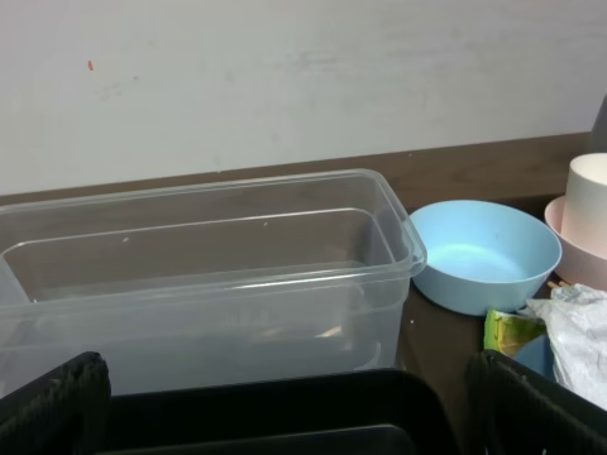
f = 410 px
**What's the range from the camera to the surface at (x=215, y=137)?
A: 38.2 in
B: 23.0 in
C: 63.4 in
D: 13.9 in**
B: 23.0 in

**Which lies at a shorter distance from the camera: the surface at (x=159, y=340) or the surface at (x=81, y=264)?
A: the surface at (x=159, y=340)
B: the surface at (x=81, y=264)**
A: the surface at (x=159, y=340)

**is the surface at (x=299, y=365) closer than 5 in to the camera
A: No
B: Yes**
A: No

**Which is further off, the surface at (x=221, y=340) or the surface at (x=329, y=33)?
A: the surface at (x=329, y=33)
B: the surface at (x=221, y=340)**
A: the surface at (x=329, y=33)

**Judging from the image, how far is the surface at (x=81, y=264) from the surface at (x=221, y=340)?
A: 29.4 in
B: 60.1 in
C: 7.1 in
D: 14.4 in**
C: 7.1 in

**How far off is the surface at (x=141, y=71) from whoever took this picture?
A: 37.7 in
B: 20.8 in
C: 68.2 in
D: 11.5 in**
B: 20.8 in

